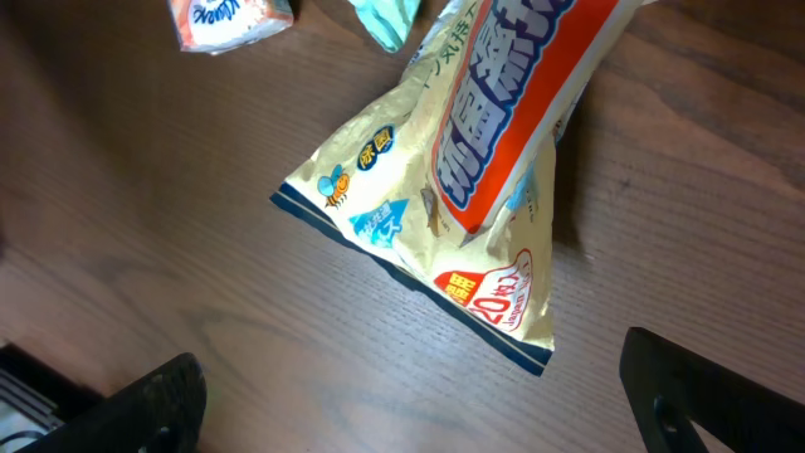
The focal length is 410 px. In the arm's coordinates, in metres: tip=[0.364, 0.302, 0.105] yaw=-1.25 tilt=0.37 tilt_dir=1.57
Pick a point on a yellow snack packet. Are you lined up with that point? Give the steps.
Yellow snack packet: pixel (423, 186)
Going straight down, the gripper lands at: (445, 293)
Offset right in the picture ≈ -0.011 m
Offset up in the picture ≈ 0.032 m
Picture right, in the arm's axes = (cos(yaw), sin(yaw)) = (cos(-1.25), sin(-1.25)) = (0.315, -0.949)
Picture up, in the arm's axes = (-sin(yaw), cos(yaw)) = (0.949, 0.315)
Move = offset right · picture right + offset up · picture up = -0.011 · (0.315, -0.949) + 0.032 · (0.949, 0.315) = (0.027, 0.021) m
Goal = tip + move = (0.364, 0.302) + (0.027, 0.021) = (0.391, 0.323) m
Distance to move = √(0.027² + 0.021²) = 0.034 m
Lined up (within 0.02 m)? 0.034 ≥ 0.02, so no
